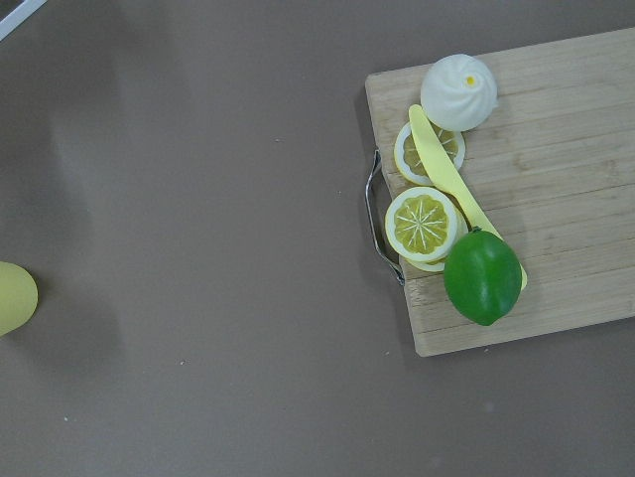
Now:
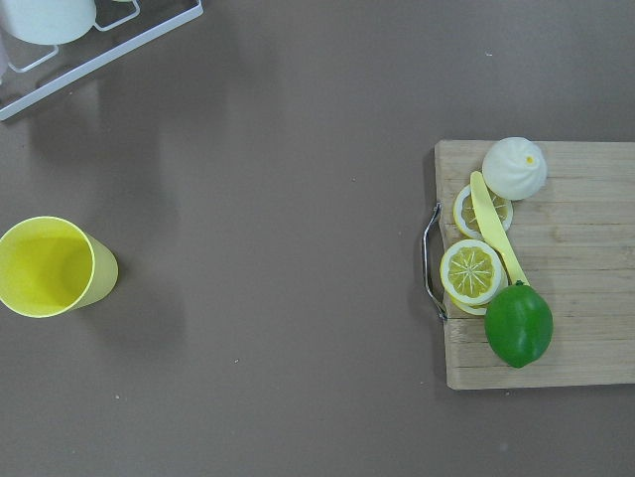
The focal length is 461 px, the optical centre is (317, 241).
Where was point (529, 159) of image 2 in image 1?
[470, 80]
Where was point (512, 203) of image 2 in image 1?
[463, 134]
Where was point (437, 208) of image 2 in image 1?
[376, 156]
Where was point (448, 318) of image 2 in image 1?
[405, 280]
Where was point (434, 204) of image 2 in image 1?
[373, 152]
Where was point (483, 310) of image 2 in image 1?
[441, 265]
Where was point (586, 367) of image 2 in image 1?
[572, 308]
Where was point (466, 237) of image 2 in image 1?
[413, 184]
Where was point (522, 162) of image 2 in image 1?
[462, 85]
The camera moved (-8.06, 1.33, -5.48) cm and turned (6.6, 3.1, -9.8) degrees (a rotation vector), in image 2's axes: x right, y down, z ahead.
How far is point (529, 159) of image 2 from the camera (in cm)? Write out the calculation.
In image 1: (470, 80)
Lens distortion: small
Corrected for the turn = (470, 80) rotated by (-6.6, -3.1, 9.8) degrees = (458, 164)
Parallax in x = 458 − 529 = -71 px
Pixels from centre = 458 − 317 = 141 px
Depth = (focal length × move right − pixels from centre × move ahead) ÷ parallax = (461 × (-8.06) − 141 × (-5.48)) ÷ (-71) = (-3715.66 − (-772.68)) ÷ (-71) = -2942.98 ÷ (-71) = 41.5 cm
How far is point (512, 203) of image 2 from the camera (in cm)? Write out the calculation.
In image 1: (463, 134)
Lens distortion: small
Corrected for the turn = (463, 134) rotated by (-6.6, -3.1, 9.8) degrees = (445, 213)
Parallax in x = 445 − 512 = -67 px
Pixels from centre = 445 − 317 = 128 px
Depth = (focal length × move right − pixels from centre × move ahead) ÷ parallax = (461 × (-8.06) − 128 × (-5.48)) ÷ (-67) = (-3715.66 − (-701.44)) ÷ (-67) = -3014.22 ÷ (-67) = 45.0 cm
